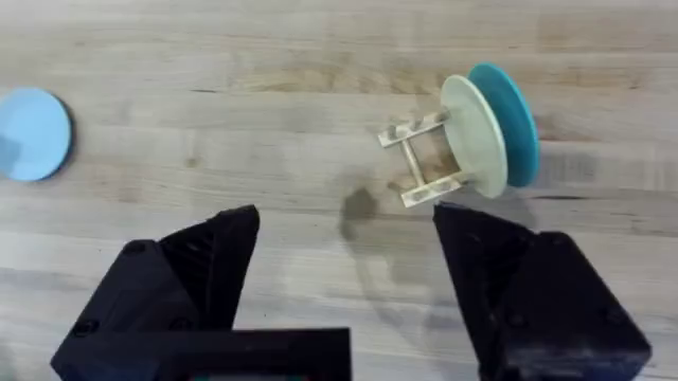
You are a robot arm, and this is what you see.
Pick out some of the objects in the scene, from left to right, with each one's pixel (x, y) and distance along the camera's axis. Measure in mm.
light blue plate: [35, 128], 477 mm
cream plate: [474, 134], 337 mm
light blue plate: [517, 124], 302 mm

